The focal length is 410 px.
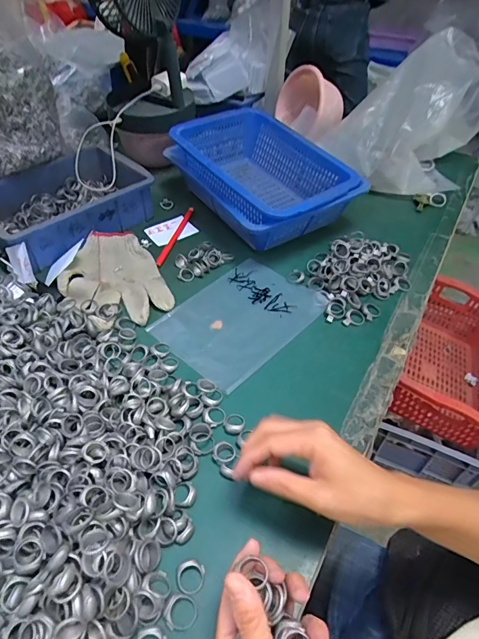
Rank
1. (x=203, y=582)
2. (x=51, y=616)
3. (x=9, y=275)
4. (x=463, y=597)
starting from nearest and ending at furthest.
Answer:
(x=51, y=616), (x=203, y=582), (x=463, y=597), (x=9, y=275)

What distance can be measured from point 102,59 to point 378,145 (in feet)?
2.218

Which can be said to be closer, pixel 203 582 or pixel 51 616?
pixel 51 616

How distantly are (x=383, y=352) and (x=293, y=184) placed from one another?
365 mm

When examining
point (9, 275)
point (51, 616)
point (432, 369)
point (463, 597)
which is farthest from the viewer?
point (432, 369)

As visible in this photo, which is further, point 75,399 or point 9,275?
point 9,275

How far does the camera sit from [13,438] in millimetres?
381

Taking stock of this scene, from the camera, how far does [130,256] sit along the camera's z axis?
0.618 m

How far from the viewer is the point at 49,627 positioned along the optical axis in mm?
290

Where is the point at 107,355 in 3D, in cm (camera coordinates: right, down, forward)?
(-15.7, 4.3, 48.7)

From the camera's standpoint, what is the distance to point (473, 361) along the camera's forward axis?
1.134 m

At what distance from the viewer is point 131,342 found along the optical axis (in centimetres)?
49.8

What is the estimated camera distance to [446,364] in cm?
111.7

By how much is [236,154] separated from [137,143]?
0.683ft

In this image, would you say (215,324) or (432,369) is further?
(432,369)

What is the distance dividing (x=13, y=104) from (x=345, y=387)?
620 mm

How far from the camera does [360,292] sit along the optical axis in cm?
54.5

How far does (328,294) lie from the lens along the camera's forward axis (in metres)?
0.551

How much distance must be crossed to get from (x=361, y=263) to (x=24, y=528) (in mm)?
485

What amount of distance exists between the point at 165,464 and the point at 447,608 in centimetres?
30.2

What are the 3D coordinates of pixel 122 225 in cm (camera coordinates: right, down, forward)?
(-19.1, -15.4, 66.4)

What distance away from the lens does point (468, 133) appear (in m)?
0.832

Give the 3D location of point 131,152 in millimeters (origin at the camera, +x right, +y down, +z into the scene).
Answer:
(-219, -339, 827)
